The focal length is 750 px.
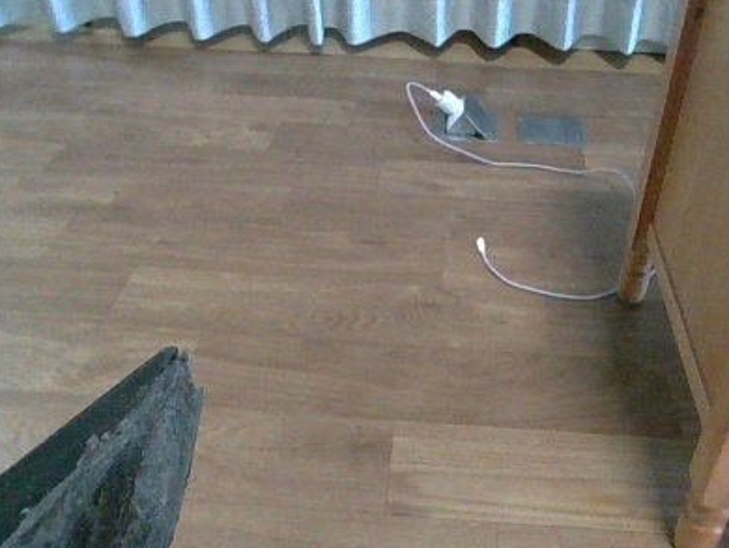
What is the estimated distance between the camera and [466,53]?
1.692 meters

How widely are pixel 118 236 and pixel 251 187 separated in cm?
22.0

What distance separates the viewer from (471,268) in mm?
1031

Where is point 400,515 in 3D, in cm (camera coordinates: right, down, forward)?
(3.6, 22.9, 72.2)

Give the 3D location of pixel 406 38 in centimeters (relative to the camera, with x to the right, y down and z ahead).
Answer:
(10.1, -56.2, 174.6)

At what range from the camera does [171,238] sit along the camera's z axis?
1.095 metres

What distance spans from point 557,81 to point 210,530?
1.213 metres

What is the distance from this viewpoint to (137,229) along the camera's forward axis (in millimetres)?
1117

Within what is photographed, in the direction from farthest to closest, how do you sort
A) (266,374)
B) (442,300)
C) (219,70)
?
(219,70)
(442,300)
(266,374)

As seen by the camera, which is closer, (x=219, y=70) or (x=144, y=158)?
(x=144, y=158)

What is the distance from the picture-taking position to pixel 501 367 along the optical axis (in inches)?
34.67

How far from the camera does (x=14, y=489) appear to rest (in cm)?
7.4

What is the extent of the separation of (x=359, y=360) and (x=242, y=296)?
19.5cm

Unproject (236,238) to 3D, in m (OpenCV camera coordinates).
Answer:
(-0.183, -0.053, 1.094)

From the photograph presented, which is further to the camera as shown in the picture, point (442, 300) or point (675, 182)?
point (442, 300)

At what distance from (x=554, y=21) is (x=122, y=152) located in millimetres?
973

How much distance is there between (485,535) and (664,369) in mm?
322

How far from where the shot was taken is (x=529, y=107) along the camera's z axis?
1.462 meters

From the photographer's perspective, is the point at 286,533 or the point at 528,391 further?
the point at 528,391

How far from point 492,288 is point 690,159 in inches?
13.63

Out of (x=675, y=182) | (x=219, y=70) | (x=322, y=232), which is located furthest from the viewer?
(x=219, y=70)

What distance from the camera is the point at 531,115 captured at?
143.0 cm

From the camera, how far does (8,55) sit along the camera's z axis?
5.442 feet
